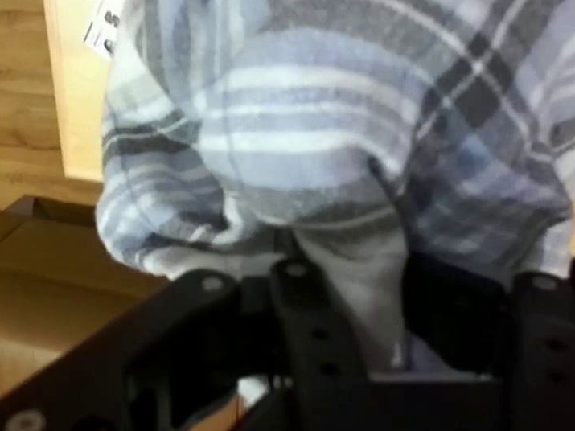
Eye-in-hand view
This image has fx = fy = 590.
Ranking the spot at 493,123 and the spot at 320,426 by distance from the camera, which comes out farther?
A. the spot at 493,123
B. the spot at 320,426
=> A
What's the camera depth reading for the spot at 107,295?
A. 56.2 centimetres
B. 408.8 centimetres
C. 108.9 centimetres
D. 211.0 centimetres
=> C
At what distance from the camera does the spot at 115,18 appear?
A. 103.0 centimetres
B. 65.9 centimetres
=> B
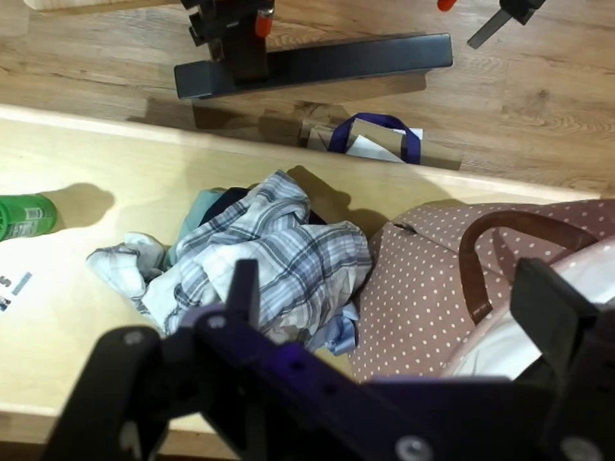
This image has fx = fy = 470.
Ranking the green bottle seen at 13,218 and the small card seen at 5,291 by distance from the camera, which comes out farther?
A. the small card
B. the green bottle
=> A
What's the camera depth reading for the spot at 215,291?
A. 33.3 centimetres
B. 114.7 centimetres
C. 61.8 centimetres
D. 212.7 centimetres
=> C
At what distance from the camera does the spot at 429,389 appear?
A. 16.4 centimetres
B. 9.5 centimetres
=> B
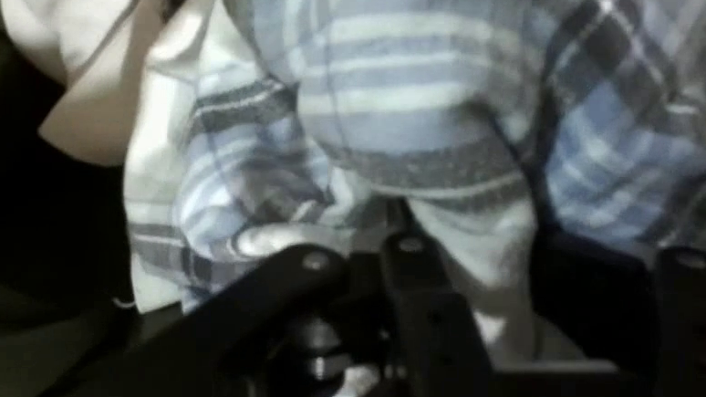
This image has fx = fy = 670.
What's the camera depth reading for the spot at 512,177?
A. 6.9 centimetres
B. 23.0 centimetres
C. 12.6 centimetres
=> C
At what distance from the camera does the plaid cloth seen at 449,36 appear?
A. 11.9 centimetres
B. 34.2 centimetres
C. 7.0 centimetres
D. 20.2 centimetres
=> A
